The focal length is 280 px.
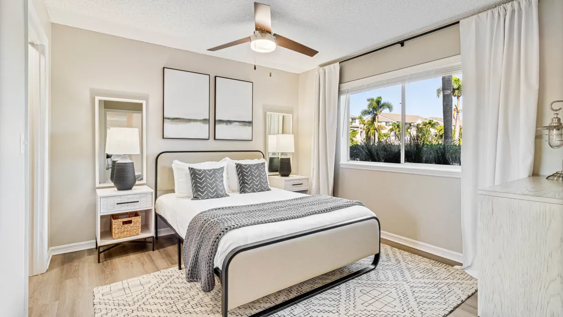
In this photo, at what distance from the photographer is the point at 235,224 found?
2090 mm

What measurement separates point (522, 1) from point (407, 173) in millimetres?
1936

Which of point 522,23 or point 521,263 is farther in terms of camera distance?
point 522,23

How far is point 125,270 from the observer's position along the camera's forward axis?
2744 millimetres

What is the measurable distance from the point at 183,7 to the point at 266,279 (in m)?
2.54

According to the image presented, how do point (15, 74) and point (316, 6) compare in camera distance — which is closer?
point (15, 74)

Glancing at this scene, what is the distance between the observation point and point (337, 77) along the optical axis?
425cm

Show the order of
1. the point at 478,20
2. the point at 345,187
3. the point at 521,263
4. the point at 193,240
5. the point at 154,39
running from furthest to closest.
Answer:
the point at 345,187, the point at 154,39, the point at 478,20, the point at 193,240, the point at 521,263

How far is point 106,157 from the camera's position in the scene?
11.0 ft

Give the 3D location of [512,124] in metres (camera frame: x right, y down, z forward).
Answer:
(2.05, -0.30, 2.50)

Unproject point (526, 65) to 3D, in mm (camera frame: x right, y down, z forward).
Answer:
(2096, -795, 2410)

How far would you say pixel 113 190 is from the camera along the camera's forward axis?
3209 millimetres

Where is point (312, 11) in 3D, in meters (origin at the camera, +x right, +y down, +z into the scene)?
(0.30, -1.43, 2.74)

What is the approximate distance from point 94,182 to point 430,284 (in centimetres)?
373

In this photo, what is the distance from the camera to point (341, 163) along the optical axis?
433cm

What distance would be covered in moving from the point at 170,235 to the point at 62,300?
5.44ft

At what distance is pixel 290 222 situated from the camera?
228cm

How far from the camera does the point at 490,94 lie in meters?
2.63

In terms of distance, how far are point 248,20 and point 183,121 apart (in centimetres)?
163

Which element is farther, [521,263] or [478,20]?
[478,20]

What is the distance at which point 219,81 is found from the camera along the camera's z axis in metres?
4.14

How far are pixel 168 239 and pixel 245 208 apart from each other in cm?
169

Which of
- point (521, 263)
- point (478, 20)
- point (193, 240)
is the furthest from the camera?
point (478, 20)
